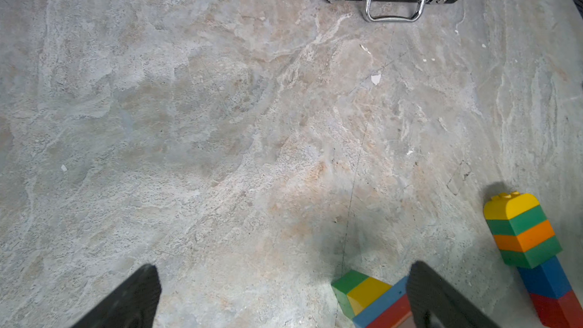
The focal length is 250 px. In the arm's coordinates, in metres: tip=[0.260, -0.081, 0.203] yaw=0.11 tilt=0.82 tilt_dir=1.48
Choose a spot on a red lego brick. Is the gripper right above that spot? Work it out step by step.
Red lego brick: at (561, 315)
Going straight down, the gripper lands at: (246, 239)
Offset right in the picture ~ 0.381 m
Offset up in the picture ~ -0.085 m
Picture right, in the arm's axes = (cos(yaw), sin(yaw)) = (cos(0.11), sin(0.11)) = (0.994, 0.110)
Picture up, in the arm's axes = (-sin(yaw), cos(yaw)) = (-0.110, 0.994)
Move = offset right * picture right + offset up * picture up = 0.381 * (0.994, 0.110) + (-0.085) * (-0.110, 0.994) = (0.388, -0.043) m
Goal = tip + move = (0.260, -0.081) + (0.388, -0.043) = (0.648, -0.124) m
Distance to move = sqrt(0.388**2 + (-0.043)**2) = 0.390 m
Lined up (within 0.02 m)? 0.390 >= 0.02, so no
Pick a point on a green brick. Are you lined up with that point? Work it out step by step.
Green brick: at (512, 227)
Going straight down, the gripper lands at: (246, 239)
Offset right in the picture ~ 0.336 m
Offset up in the picture ~ 0.009 m
Picture right, in the arm's axes = (cos(yaw), sin(yaw)) = (cos(0.11), sin(0.11)) = (0.994, 0.110)
Picture up, in the arm's axes = (-sin(yaw), cos(yaw)) = (-0.110, 0.994)
Move = offset right * picture right + offset up * picture up = 0.336 * (0.994, 0.110) + 0.009 * (-0.110, 0.994) = (0.333, 0.046) m
Goal = tip + move = (0.260, -0.081) + (0.333, 0.046) = (0.593, -0.035) m
Distance to move = sqrt(0.333**2 + 0.046**2) = 0.336 m
Lined up (within 0.02 m)? 0.336 >= 0.02, so no
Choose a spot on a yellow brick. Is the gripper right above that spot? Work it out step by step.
Yellow brick: at (507, 205)
Going straight down, the gripper lands at: (246, 239)
Offset right in the picture ~ 0.338 m
Offset up in the picture ~ 0.034 m
Picture right, in the arm's axes = (cos(yaw), sin(yaw)) = (cos(0.11), sin(0.11)) = (0.994, 0.110)
Picture up, in the arm's axes = (-sin(yaw), cos(yaw)) = (-0.110, 0.994)
Move = offset right * picture right + offset up * picture up = 0.338 * (0.994, 0.110) + 0.034 * (-0.110, 0.994) = (0.332, 0.071) m
Goal = tip + move = (0.260, -0.081) + (0.332, 0.071) = (0.592, -0.010) m
Distance to move = sqrt(0.332**2 + 0.071**2) = 0.340 m
Lined up (within 0.02 m)? 0.340 >= 0.02, so no
